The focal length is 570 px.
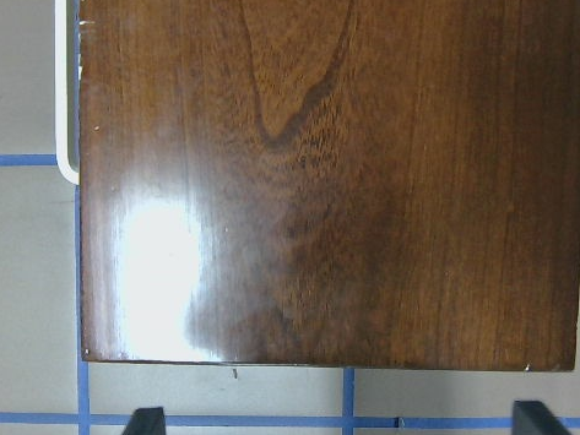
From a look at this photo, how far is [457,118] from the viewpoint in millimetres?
291

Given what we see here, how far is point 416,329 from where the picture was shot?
0.30 metres

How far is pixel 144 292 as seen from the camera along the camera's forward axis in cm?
30.1

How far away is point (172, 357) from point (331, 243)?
0.10 meters

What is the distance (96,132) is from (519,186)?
22.1 centimetres

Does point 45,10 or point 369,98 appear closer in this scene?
point 369,98

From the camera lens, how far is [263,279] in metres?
0.30

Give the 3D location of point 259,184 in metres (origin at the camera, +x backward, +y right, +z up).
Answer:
(-0.296, -0.016, 0.017)

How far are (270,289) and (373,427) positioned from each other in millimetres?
285

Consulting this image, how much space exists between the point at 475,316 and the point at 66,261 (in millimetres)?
370

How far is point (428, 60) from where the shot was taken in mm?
289

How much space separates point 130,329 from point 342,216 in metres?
0.13

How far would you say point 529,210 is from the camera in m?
0.29

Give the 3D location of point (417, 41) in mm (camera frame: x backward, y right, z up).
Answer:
(-288, 65, 90)

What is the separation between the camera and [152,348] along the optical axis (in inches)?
11.94

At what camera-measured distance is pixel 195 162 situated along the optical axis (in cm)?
29.5

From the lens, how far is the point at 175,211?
0.977ft

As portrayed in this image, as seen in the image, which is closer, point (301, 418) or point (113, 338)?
point (113, 338)

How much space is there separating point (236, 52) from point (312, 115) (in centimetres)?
5.1

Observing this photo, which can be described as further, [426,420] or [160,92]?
[426,420]

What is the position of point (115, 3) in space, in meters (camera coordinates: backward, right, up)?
(-0.289, -0.089, 0.110)
